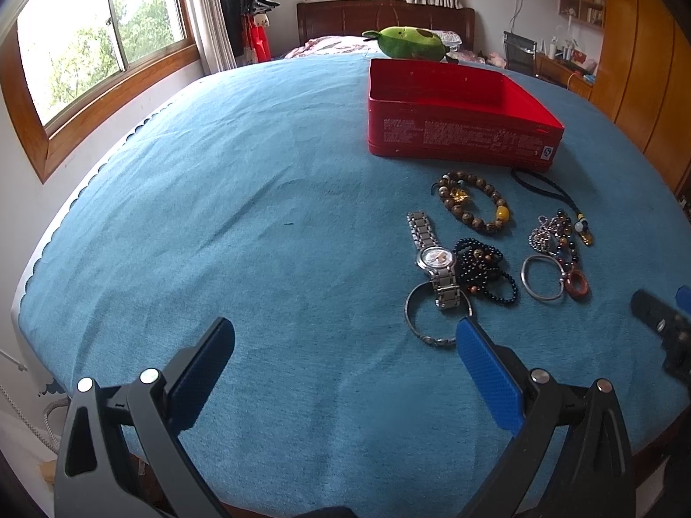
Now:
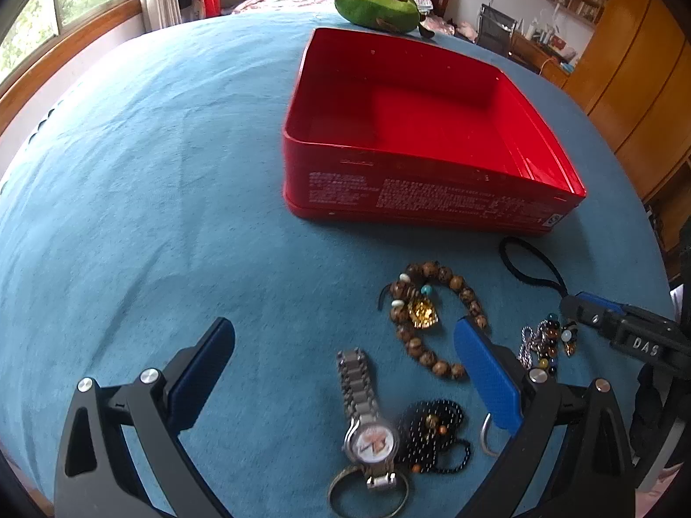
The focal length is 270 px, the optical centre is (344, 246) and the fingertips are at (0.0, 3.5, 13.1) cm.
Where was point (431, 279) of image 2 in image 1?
[463, 179]
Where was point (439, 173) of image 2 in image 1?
[456, 115]
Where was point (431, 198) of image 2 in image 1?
[454, 135]
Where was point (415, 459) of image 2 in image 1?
[471, 278]
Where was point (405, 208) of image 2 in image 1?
[441, 143]
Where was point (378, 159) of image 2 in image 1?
[420, 106]
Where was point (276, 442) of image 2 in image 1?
[365, 265]
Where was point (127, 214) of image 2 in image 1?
[254, 158]
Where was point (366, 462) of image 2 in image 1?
[435, 267]
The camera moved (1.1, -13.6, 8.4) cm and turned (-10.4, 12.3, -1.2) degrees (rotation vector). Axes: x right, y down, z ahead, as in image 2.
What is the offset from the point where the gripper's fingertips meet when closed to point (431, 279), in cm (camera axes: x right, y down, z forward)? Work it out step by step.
Same point in image 1: (463, 179)
Lens distortion: small
Corrected for the turn = (463, 179) rotated by (10.4, -12.3, 1.2) degrees = (406, 133)
Shift in y = 133 − 279 = -146 px
Pixels from centre = 133 − 246 = -113 px
Depth = (focal length × move down − pixels from centre × move ahead) / shift = (270 × (-13.6) − (-113) × 8.4) / (-146) = (-3672 − (-949.2)) / (-146) = -2722.8 / (-146) = 18.6 cm
Right of the camera ≈ 6.2 cm
Down from the camera ≈ 2.3 cm
From the fingertips = (right, down, depth) − fingertips = (6.2, 2.3, 18.6) − (0.0, 3.5, 13.1) = (6.2, -1.2, 5.5) cm
Between the fingers? no
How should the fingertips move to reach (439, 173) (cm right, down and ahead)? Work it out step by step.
Same point in image 1: (456, 115)
Lens distortion: too large to triangulate
Depth ≈ 14.8 cm
Right of the camera ≈ 5.6 cm
Down from the camera ≈ -4.3 cm
From the fingertips = (right, down, depth) − fingertips = (5.6, -4.3, 14.8) − (0.0, 3.5, 13.1) = (5.6, -7.8, 1.7) cm
Between the fingers? no
